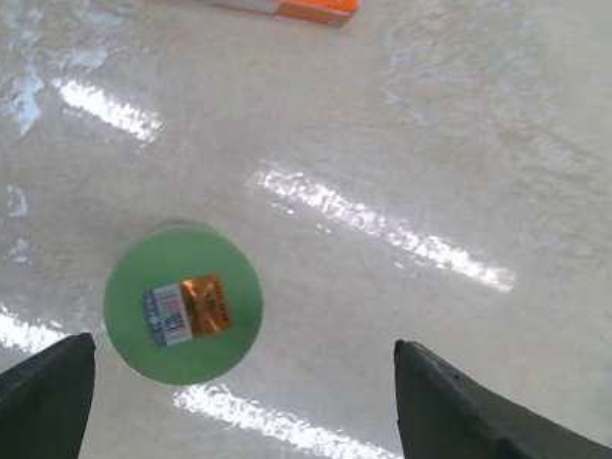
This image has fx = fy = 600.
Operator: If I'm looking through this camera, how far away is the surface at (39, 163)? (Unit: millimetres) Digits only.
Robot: 272
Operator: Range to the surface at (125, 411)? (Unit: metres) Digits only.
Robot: 0.283
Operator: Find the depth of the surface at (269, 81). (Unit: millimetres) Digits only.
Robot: 292
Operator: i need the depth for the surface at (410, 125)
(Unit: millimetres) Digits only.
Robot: 307
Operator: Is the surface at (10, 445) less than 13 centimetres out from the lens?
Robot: yes
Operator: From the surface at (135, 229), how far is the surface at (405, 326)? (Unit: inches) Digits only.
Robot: 5.7
